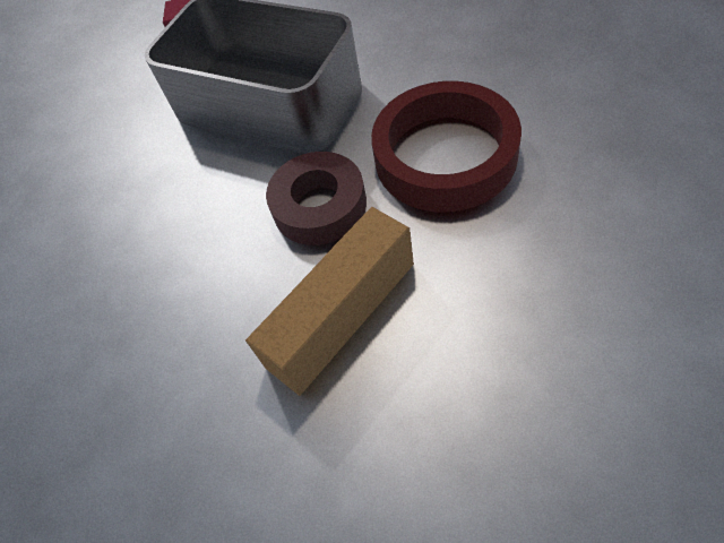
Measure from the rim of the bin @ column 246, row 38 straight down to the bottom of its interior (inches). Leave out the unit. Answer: 2.1
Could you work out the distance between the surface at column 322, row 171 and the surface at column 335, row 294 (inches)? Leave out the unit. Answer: 4.5
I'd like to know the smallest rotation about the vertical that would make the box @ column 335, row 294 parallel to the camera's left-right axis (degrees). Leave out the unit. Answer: 50
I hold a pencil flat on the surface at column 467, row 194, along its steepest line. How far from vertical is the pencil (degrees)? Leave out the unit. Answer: 0
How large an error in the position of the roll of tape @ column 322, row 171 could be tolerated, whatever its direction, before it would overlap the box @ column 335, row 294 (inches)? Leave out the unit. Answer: 0.9
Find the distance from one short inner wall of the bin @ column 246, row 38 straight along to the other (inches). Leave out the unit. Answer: 5.3
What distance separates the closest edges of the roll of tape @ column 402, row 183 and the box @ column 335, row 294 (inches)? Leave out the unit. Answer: 1.4
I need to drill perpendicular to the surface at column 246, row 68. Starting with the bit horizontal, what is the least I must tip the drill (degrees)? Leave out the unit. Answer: 90
